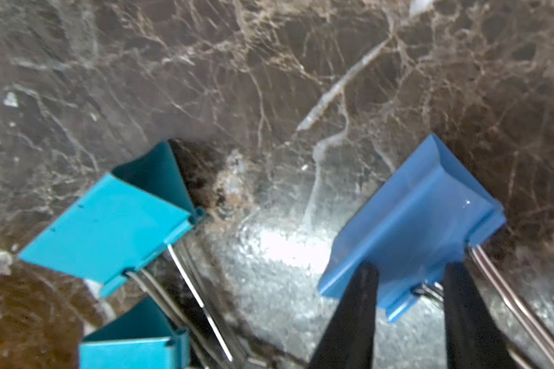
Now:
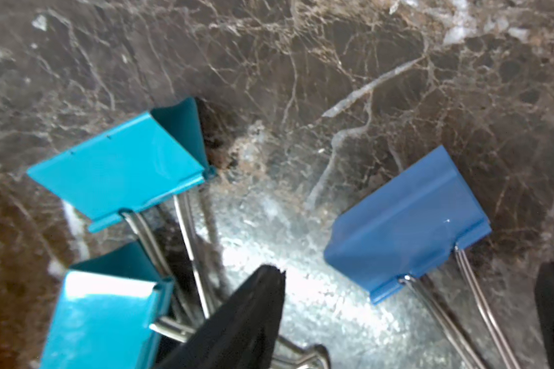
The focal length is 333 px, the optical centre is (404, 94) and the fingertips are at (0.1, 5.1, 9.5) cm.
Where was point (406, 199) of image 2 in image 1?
[403, 202]
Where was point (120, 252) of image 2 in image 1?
[137, 308]
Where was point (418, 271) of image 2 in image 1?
[433, 277]
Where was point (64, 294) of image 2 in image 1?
[83, 366]
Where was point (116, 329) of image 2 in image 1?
out of view
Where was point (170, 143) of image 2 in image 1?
[144, 196]
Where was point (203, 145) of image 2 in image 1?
[185, 188]
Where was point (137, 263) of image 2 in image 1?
[152, 318]
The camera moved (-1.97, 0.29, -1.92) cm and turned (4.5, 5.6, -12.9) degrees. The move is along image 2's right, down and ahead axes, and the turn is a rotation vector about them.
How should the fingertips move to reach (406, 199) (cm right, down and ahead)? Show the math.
Match in image 1: (403, 202)
Lens distortion: small
With the camera's turn undone = (403, 202) rotated by (-4.5, -5.6, 12.9) degrees = (342, 226)
Parallax in x = 342 - 406 = -64 px
Pixels from centre = 342 - 404 = -62 px
Depth = (focal length * move right - pixels from centre * move ahead) / parallax = (333 * (-1.97) - (-62) * (-1.92)) / (-64) = (-656.01 - 119.04) / (-64) = -775.05 / (-64) = 12.1 cm
Right of the camera: about 0.1 cm
Down from the camera: about 3.5 cm
Offset = (right, down, depth) - fingertips = (0.1, 3.5, 12.1) - (0.1, 5.1, 9.5) = (0.0, -1.6, 2.6) cm
Between the fingers? no
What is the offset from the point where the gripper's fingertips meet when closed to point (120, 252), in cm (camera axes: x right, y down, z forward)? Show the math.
Match in image 1: (137, 308)
Lens distortion: small
With the camera's turn undone = (137, 308) rotated by (-4.5, -5.6, 12.9) degrees = (10, 290)
Parallax in x = 10 - 120 = -110 px
Pixels from centre = 10 - 404 = -394 px
Depth = (focal length * move right - pixels from centre * move ahead) / parallax = (333 * (-1.97) - (-394) * (-1.92)) / (-110) = (-656.01 - 756.48) / (-110) = -1412.49 / (-110) = 12.8 cm
Right of the camera: about -10.9 cm
Down from the camera: about 5.7 cm
Offset = (right, down, depth) - fingertips = (-10.9, 5.7, 12.8) - (0.1, 5.1, 9.5) = (-11.0, 0.6, 3.3) cm
Between the fingers? no
